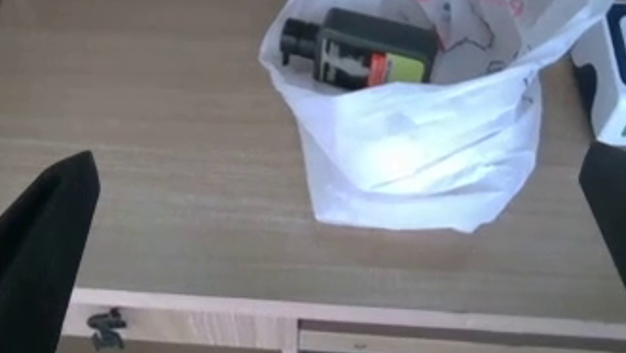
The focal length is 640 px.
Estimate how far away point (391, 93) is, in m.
0.392
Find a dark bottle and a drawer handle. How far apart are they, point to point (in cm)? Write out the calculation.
Dark bottle: at (365, 50), depth ≈ 50.1 cm
Drawer handle: at (103, 323), depth ≈ 47.9 cm
Difference in the image plane ≈ 29.1 cm
Depth difference = 50.1 − 47.9 = 2.2 cm
Distance = √(difference in the image plane² + depth difference²) = √(29.1² + 2.2²) = 29.2 cm
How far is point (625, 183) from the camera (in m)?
0.112
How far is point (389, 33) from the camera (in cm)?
50.0
